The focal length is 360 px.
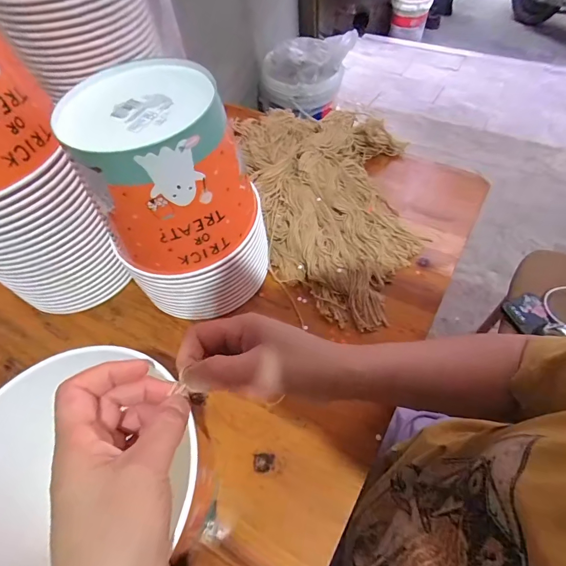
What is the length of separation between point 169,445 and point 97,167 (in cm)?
19.8

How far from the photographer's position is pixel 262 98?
4.727 feet

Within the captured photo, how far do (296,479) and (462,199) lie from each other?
0.413 metres

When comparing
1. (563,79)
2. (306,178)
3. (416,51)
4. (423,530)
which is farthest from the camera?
(416,51)

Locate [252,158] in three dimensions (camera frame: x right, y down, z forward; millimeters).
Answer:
(-47, -195, 552)

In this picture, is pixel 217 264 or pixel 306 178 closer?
pixel 217 264

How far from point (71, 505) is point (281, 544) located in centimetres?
20.7

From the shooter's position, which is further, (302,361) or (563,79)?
(563,79)

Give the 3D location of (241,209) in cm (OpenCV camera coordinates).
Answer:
(-4.1, -7.2, 34.9)

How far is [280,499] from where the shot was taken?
0.328 metres

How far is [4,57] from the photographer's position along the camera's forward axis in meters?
0.286

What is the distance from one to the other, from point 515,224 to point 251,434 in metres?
1.248

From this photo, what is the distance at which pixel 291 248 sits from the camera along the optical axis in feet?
1.451

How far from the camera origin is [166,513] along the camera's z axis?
0.175m

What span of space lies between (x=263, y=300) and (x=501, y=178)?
1.266m

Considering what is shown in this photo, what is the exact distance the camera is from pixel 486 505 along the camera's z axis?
0.244 m

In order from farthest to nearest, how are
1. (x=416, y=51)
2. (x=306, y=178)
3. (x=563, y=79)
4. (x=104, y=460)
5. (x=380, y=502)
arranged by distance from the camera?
1. (x=416, y=51)
2. (x=563, y=79)
3. (x=306, y=178)
4. (x=380, y=502)
5. (x=104, y=460)

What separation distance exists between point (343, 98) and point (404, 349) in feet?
6.385

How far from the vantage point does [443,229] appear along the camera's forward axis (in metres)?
0.470

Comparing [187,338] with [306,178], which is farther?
[306,178]

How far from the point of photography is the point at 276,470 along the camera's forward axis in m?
0.339

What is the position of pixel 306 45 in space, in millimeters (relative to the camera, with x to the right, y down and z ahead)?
(82, -844, 1249)

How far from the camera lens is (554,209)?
1236 mm
